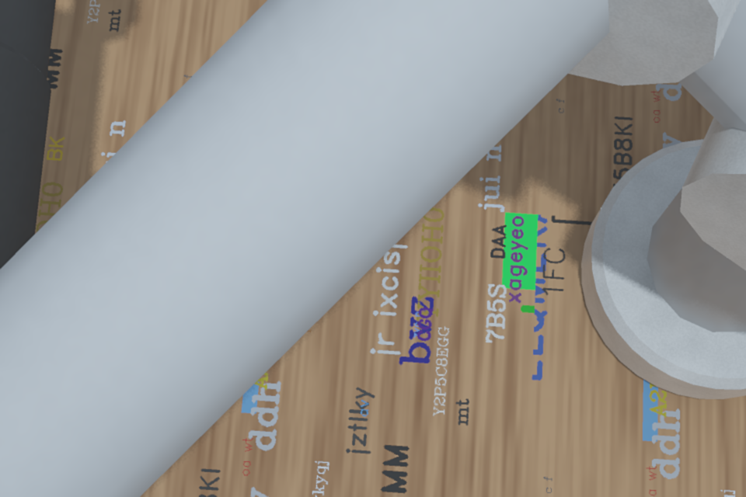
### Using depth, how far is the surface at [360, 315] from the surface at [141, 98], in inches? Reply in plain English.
5.7 inches or so.

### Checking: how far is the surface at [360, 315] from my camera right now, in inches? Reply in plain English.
Maybe 21.8 inches.

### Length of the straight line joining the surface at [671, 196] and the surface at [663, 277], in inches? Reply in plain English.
It's about 1.7 inches.

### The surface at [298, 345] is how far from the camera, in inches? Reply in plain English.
That's 21.7 inches.

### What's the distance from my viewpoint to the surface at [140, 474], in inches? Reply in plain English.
Roughly 11.7 inches from the viewpoint.

